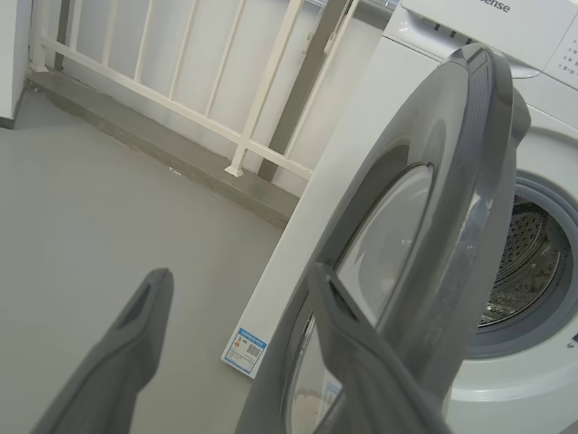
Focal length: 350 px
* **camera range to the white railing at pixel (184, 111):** 126 cm.
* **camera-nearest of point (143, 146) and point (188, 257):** Point (188, 257).
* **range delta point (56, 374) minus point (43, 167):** -44 cm.
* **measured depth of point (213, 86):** 121 cm.
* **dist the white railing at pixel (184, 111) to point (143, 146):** 22 cm.
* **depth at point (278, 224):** 132 cm.
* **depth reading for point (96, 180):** 106 cm.
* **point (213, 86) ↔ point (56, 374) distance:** 100 cm.
